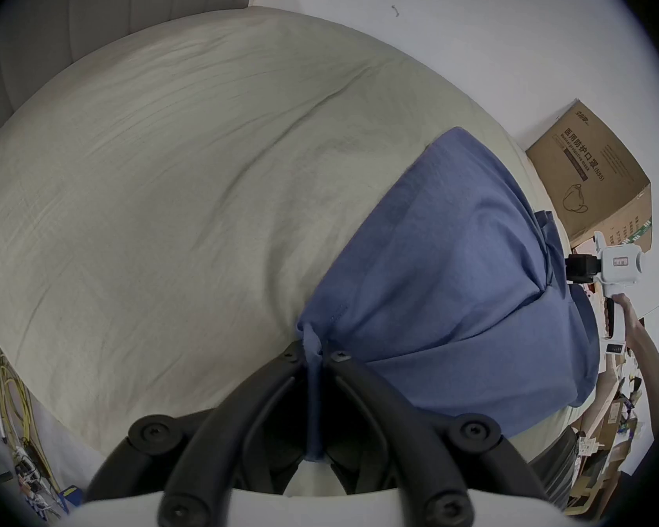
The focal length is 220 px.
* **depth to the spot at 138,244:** 8.2 centimetres
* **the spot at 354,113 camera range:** 18.6 centimetres
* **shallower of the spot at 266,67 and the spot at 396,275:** the spot at 396,275
